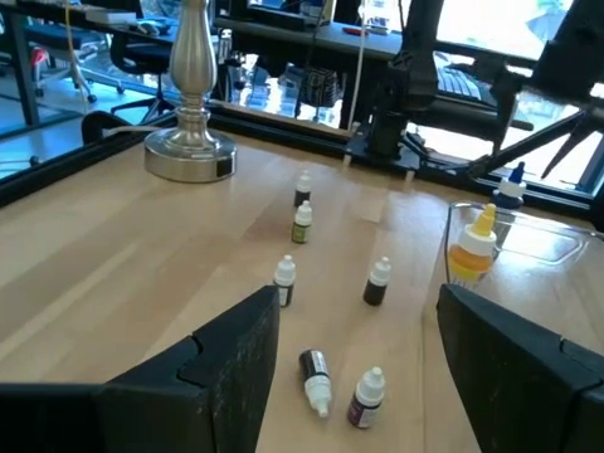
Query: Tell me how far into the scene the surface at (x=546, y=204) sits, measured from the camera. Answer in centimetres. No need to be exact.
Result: 65 cm
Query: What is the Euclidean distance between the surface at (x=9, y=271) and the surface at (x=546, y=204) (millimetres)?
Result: 722 mm
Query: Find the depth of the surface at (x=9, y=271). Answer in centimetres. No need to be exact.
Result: 35 cm
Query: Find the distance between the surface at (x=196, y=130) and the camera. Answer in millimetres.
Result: 561 mm
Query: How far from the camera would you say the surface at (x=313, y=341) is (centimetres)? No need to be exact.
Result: 33 cm
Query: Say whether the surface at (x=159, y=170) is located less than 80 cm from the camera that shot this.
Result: yes
